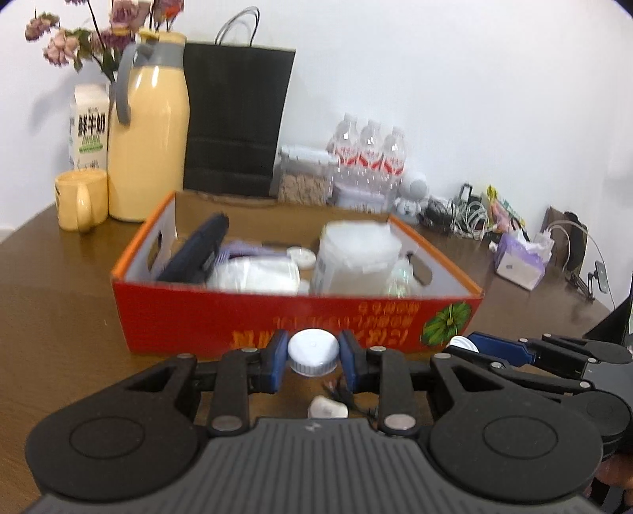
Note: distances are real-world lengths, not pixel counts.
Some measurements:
(1) how far is it pixel (489, 110) to pixel (144, 481)
Tell me briefly.
Solution: Roughly 98.3 cm in a straight line.
(2) how much farther is pixel (489, 110) compared to pixel (239, 334)
Tell me briefly.
Solution: Approximately 47.2 cm.
(3) depth of pixel (87, 319)
Tell me briefly.
Solution: 21.2 cm.
